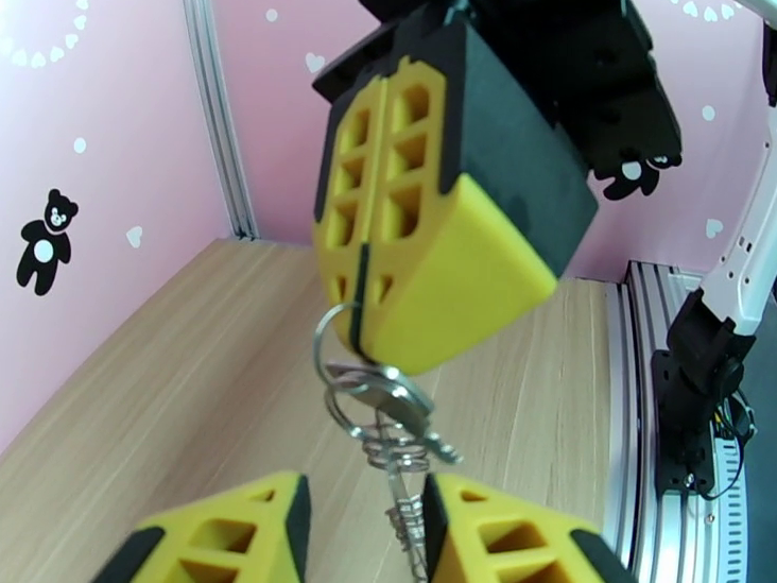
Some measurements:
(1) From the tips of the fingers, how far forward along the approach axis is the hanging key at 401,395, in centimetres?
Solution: 0.6 centimetres.
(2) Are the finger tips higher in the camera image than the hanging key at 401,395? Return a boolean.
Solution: False.
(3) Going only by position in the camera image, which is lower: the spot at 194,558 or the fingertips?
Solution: The spot at 194,558.
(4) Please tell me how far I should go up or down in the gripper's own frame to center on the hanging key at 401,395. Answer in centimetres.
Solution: Up 2.4 centimetres.
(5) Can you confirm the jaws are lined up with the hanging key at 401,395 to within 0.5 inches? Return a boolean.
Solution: False
